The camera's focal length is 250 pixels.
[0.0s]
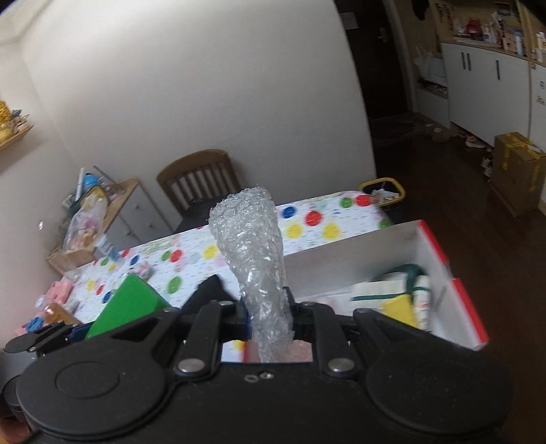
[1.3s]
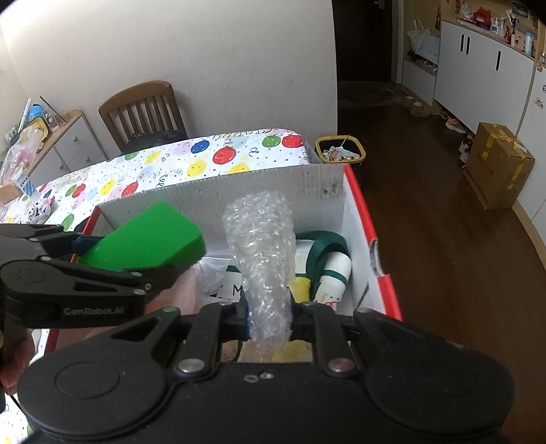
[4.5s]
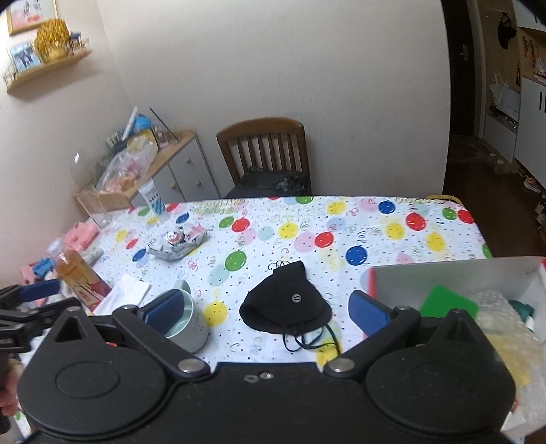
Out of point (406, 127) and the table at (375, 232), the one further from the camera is point (406, 127).
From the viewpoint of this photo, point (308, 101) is 102 centimeters away.
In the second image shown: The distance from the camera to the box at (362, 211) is 18 centimeters.
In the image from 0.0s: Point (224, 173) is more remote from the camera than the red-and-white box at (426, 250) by 94 centimeters.
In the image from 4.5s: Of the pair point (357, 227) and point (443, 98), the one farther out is point (443, 98).
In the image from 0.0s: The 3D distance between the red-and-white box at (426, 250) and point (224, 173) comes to 109 centimeters.
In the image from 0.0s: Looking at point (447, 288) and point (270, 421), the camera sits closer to point (270, 421).
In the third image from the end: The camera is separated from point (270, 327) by 10 centimeters.
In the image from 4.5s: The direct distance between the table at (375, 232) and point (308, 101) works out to 82 centimeters.
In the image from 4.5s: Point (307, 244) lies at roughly 47 centimeters from the camera.
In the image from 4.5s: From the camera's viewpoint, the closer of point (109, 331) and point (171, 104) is point (109, 331).
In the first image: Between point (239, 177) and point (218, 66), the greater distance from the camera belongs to point (239, 177).
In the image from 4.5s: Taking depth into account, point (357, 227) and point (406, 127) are 84 centimeters apart.
